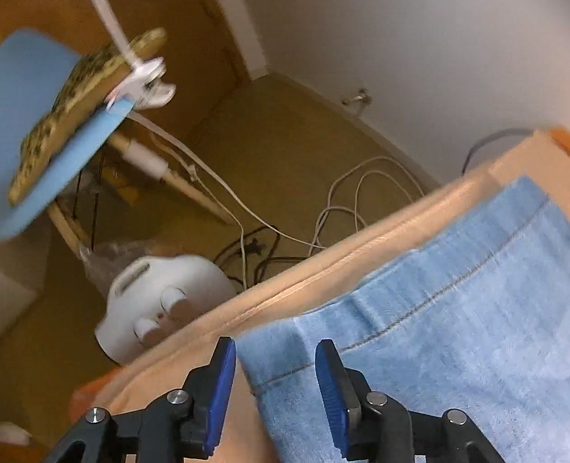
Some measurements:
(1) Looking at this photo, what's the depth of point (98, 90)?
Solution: Estimated at 0.311 meters.
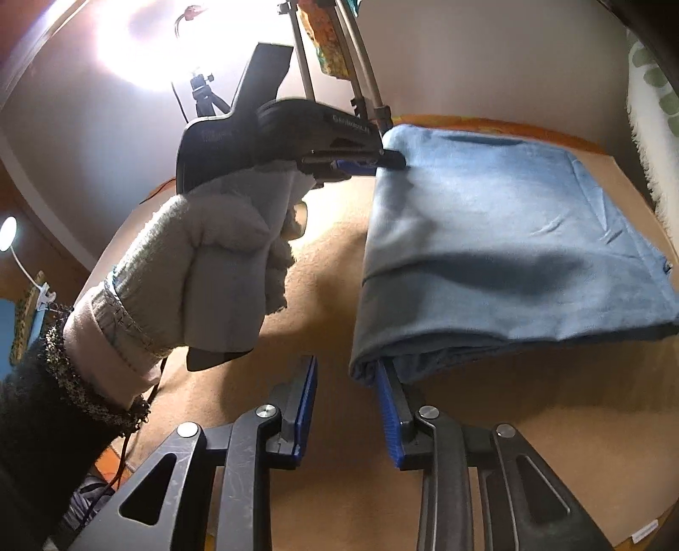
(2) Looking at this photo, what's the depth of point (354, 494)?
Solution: Estimated at 0.114 meters.
